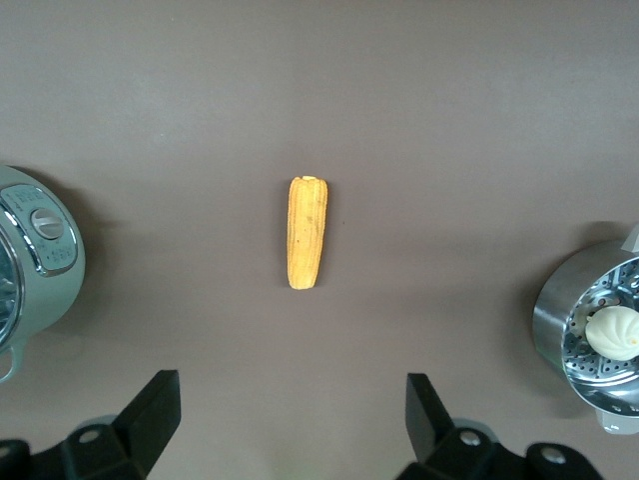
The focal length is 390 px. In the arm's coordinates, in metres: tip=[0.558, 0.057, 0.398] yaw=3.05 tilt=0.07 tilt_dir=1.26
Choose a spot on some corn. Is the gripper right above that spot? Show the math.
Corn: pixel (310, 190)
Going straight down, the gripper lands at: (315, 236)
Gap right in the picture ≈ -0.005 m
Gap up in the picture ≈ 0.062 m
Picture right, in the arm's axes = (cos(yaw), sin(yaw)) = (cos(3.05), sin(3.05)) = (-0.996, 0.091)
Picture up, in the arm's axes = (-sin(yaw), cos(yaw)) = (-0.091, -0.996)
Move = gap right × picture right + gap up × picture up = -0.005 × (-0.996, 0.091) + 0.062 × (-0.091, -0.996) = (-0.001, -0.062) m
Target = tip + move = (0.558, 0.057) + (-0.001, -0.062) = (0.557, -0.005) m
Distance to move = √((-0.001)² + (-0.062)²) = 0.062 m
Lined up (within 0.02 m)? 0.062 ≥ 0.02, so no
